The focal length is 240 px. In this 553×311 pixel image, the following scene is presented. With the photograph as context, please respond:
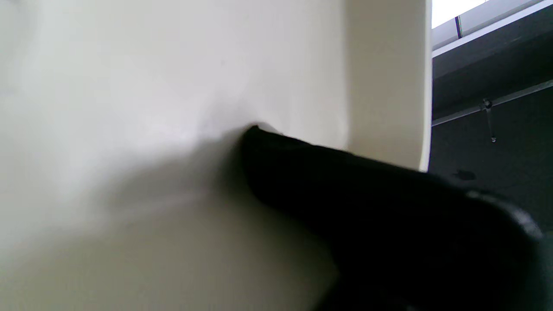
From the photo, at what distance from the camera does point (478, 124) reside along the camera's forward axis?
2.410 meters

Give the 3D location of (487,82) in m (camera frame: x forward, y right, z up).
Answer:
(2.513, 2.348, 0.807)

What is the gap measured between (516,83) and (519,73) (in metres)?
0.115

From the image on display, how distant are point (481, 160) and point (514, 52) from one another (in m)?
1.258

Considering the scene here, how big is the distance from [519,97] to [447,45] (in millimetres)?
941

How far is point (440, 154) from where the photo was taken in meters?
2.487

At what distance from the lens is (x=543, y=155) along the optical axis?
2.097m

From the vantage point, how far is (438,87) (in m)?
2.767

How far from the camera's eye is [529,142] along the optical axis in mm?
2171

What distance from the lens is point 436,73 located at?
283.6 centimetres

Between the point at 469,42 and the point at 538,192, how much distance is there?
1.749m

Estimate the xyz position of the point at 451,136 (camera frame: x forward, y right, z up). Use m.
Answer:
(2.498, 1.931, 0.224)

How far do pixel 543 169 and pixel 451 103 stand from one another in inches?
39.97

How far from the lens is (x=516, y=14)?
2377 mm

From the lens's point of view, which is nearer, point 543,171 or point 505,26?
point 543,171

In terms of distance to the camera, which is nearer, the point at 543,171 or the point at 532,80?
the point at 543,171

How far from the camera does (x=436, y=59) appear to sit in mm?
2845

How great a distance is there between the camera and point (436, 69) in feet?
9.313

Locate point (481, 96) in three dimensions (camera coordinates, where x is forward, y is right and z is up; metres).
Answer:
(2.510, 2.271, 0.651)

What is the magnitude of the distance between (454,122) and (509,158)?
0.577 m
